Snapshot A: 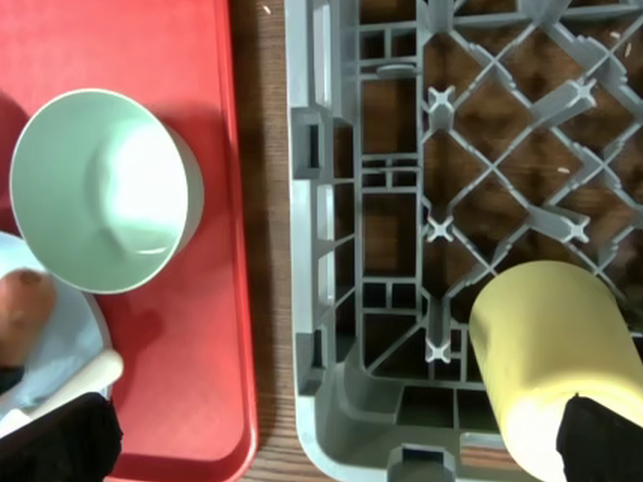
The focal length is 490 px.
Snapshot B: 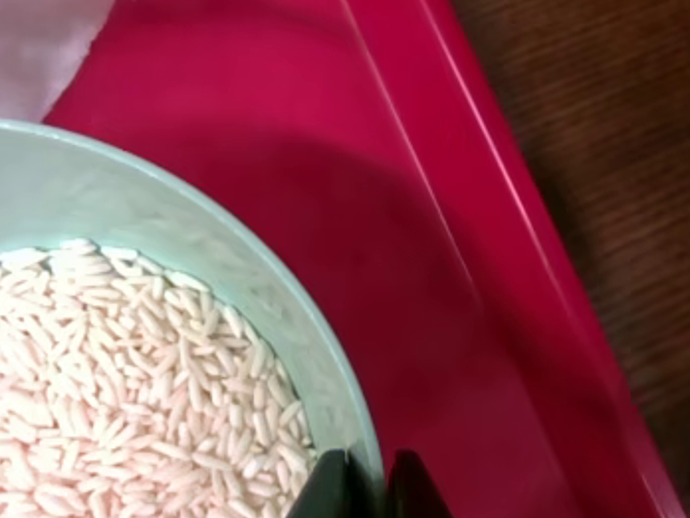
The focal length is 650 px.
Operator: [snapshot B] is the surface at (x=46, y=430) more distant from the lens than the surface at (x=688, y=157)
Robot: no
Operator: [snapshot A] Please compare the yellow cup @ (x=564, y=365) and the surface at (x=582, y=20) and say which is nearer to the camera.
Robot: the yellow cup @ (x=564, y=365)
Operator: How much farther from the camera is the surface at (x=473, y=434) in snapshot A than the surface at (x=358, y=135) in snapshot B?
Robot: 0.101 meters
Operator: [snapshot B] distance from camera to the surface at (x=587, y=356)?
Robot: around 0.116 meters
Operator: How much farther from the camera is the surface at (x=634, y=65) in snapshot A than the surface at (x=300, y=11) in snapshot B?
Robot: 0.118 meters
